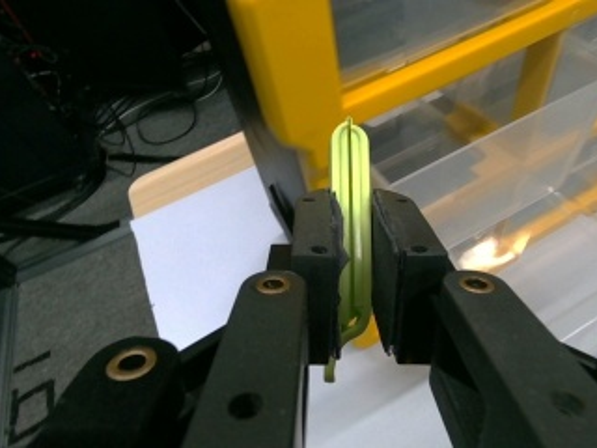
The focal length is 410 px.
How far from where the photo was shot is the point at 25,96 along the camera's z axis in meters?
1.268

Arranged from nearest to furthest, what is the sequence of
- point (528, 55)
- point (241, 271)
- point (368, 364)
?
point (528, 55)
point (368, 364)
point (241, 271)

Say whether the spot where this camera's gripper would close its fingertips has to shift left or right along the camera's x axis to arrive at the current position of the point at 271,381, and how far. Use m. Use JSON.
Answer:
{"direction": "left", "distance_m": 0.021}

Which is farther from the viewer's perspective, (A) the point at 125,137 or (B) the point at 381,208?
(A) the point at 125,137

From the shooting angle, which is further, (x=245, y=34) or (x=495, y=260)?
(x=495, y=260)

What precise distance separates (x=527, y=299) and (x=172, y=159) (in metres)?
1.394

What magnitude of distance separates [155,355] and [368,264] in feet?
0.183

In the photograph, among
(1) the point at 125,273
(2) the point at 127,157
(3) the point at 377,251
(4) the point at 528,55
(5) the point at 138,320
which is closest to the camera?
(3) the point at 377,251

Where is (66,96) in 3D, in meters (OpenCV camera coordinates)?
(-0.894, -0.494, 1.617)

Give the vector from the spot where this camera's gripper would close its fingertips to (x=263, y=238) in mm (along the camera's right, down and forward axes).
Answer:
(-50, 6, 287)

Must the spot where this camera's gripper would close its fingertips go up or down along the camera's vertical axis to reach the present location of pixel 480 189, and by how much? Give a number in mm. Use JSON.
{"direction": "up", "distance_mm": 24}

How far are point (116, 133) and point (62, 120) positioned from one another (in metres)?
0.286

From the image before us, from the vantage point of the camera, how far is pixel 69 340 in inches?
43.67

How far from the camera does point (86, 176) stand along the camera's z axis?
1506 mm

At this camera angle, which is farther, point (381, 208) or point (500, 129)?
point (500, 129)

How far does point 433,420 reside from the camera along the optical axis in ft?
0.875

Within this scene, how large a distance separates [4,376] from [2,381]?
1.5cm

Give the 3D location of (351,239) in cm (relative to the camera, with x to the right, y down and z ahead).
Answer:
(1.4, 0.4, 10.3)

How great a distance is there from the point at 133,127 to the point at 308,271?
5.892ft

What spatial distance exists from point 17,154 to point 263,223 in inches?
50.66

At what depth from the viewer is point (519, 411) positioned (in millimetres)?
47

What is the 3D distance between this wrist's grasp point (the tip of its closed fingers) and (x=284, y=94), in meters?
0.057

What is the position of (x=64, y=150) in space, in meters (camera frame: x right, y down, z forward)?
(-0.789, -0.249, 1.417)

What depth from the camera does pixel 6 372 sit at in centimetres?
108.1

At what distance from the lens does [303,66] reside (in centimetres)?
12.7

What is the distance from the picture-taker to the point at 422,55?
0.160 meters

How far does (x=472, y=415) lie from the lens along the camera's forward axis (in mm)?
66
